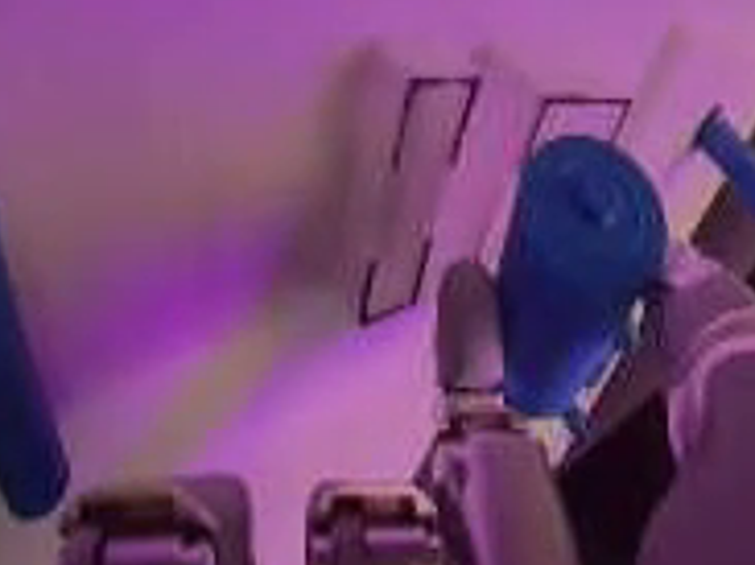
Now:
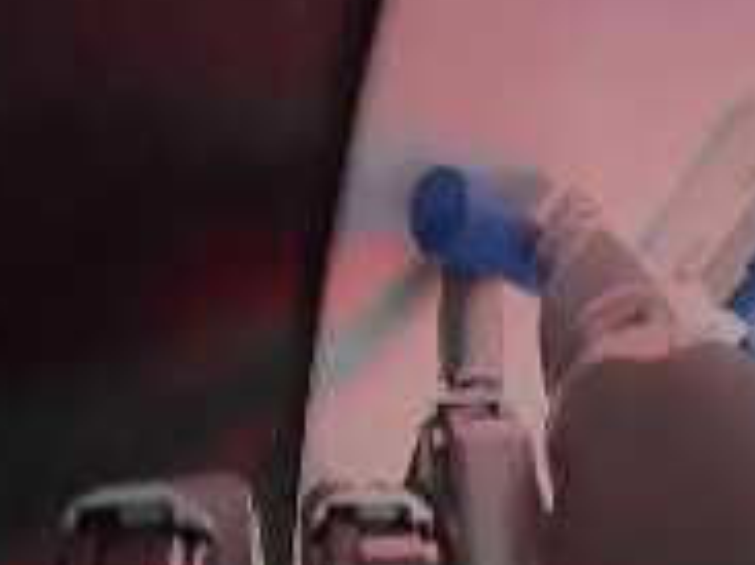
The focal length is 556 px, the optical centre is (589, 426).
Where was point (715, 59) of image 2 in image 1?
[259, 23]
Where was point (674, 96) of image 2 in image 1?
[216, 99]
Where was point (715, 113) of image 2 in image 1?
[318, 93]
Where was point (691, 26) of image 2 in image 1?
out of view
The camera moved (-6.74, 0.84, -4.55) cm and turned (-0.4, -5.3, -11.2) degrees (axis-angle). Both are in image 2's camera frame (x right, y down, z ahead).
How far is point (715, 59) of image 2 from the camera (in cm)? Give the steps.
In image 1: (259, 23)
Lens distortion: too large to triangulate
Estimated depth ≈ 12.3 cm
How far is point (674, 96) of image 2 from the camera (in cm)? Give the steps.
In image 1: (216, 99)
Lens distortion: too large to triangulate
Estimated depth ≈ 12.7 cm
